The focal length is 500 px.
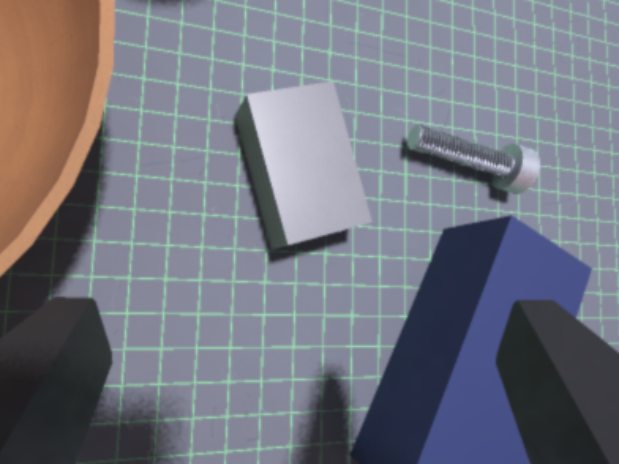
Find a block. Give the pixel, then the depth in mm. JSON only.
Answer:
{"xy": [302, 163], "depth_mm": 163}

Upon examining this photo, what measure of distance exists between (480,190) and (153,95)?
0.133 meters

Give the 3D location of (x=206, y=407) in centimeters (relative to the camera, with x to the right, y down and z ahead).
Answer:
(-3.4, 5.7, 16.4)

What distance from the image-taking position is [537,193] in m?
0.220

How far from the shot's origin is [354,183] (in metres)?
0.168

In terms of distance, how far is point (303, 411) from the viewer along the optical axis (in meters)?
0.175

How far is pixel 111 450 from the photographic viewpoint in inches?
6.05

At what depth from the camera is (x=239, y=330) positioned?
170 millimetres

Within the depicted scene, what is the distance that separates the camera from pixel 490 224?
0.570ft

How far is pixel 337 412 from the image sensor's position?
179 millimetres

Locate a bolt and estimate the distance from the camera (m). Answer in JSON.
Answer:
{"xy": [502, 164], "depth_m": 0.198}

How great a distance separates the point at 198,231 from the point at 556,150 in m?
0.164

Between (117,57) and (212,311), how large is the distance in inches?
3.54

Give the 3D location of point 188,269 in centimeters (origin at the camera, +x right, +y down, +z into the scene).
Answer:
(-4.0, 1.2, 16.7)

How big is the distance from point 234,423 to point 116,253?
0.068 metres

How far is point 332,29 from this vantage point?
7.67 inches
